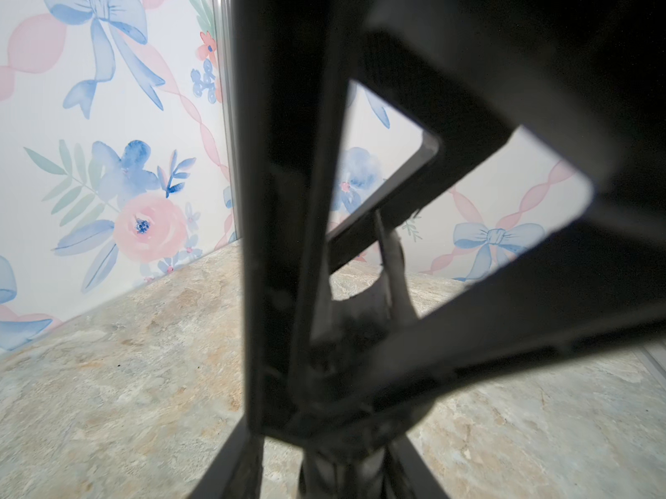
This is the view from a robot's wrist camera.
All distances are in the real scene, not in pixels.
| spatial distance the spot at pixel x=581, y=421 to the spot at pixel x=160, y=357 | 18.0 inches |
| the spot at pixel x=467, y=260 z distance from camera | 22.2 inches |
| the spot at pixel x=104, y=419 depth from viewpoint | 10.0 inches |
